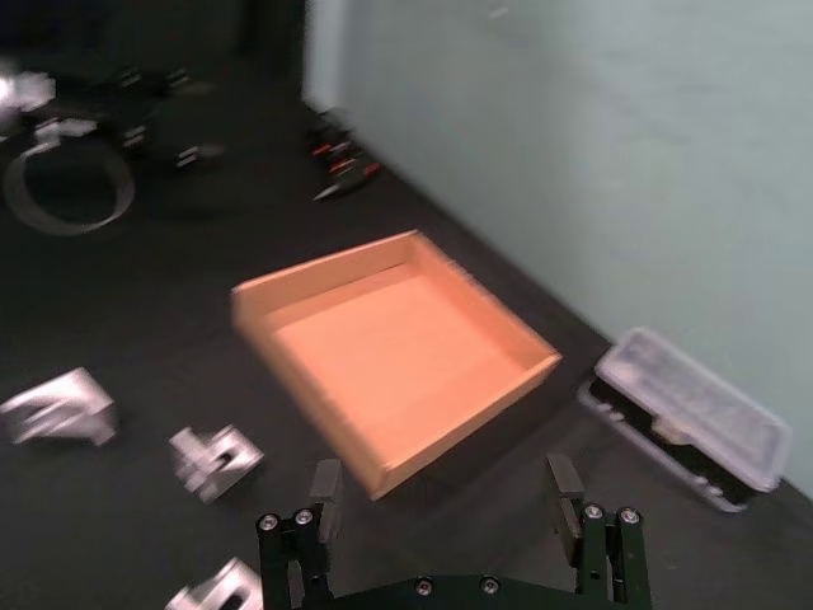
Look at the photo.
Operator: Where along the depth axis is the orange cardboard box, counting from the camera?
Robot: Roughly 17.6 inches from the viewpoint.
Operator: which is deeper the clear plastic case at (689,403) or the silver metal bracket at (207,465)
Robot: The clear plastic case is the more distant one.
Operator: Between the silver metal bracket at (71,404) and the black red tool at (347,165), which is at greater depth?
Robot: That's the black red tool.
